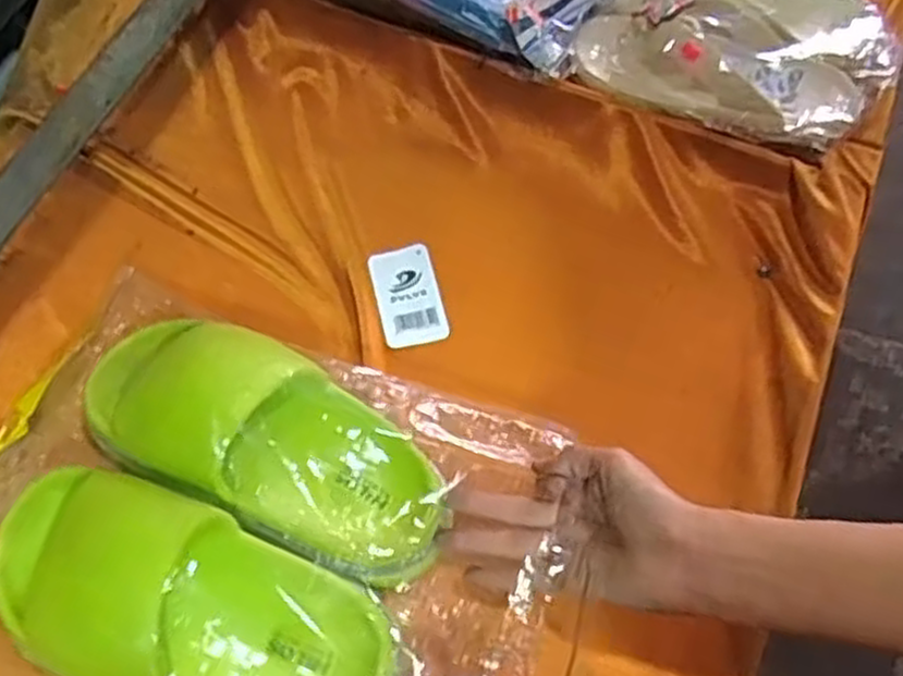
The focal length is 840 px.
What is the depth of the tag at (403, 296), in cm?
59.9
